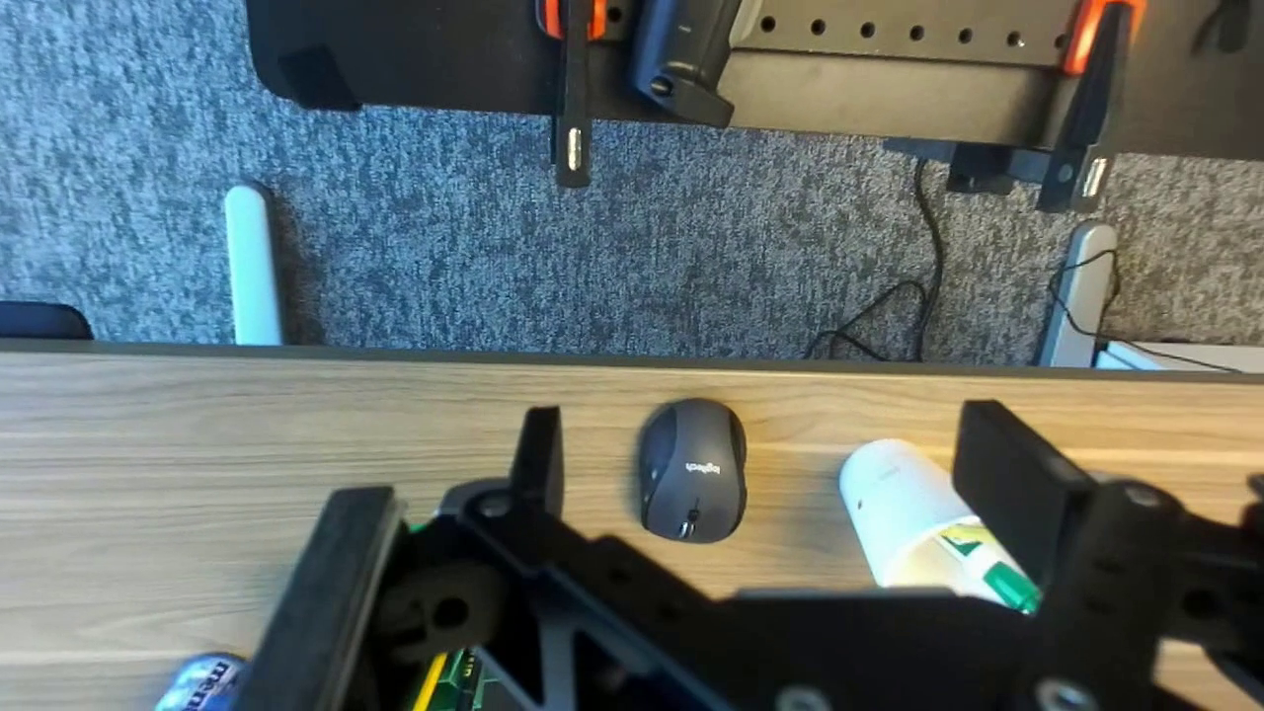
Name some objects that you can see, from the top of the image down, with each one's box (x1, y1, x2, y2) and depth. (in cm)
- orange and black clamp: [536, 0, 605, 188]; 34.2 cm
- black computer mouse: [638, 399, 747, 543]; 42.9 cm
- white cup: [839, 439, 1001, 602]; 42.0 cm

